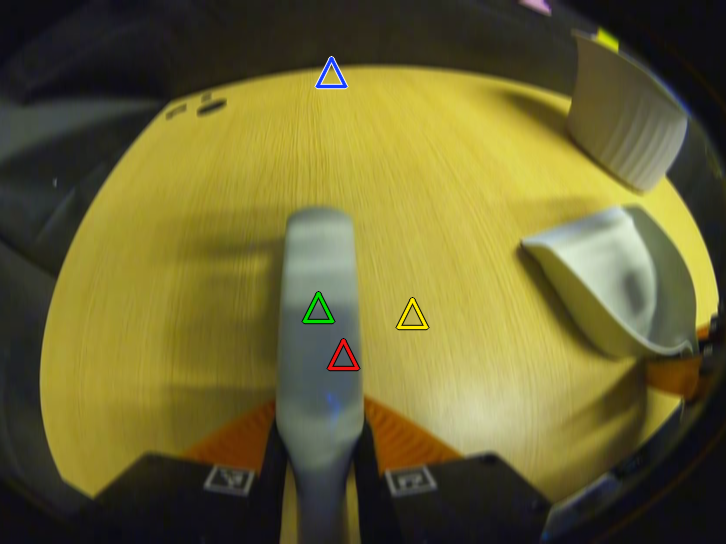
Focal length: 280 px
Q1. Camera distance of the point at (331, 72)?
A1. 0.370 m

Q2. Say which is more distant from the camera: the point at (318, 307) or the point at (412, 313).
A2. the point at (412, 313)

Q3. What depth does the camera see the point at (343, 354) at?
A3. 0.111 m

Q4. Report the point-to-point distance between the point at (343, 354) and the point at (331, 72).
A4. 0.511 m

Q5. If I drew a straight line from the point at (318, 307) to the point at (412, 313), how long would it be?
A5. 0.072 m

